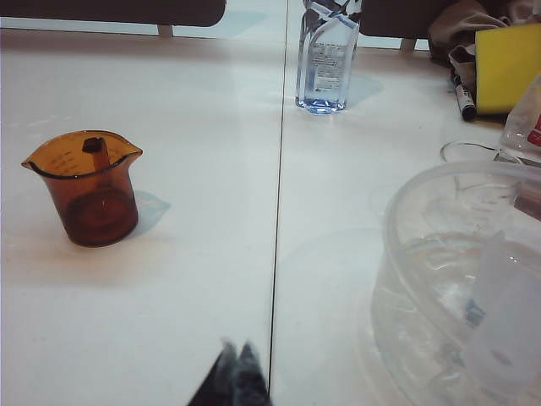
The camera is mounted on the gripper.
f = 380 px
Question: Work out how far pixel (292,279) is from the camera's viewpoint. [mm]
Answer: Roughly 253 millimeters from the viewpoint.

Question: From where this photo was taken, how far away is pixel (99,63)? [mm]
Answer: The depth is 531 millimeters.

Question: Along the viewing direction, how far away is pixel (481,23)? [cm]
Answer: That's 50.7 centimeters.

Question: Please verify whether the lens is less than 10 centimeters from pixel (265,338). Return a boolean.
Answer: False

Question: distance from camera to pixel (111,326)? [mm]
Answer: It's roughly 223 millimeters from the lens.

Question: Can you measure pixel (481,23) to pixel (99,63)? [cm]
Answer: Just about 51.5 centimeters.

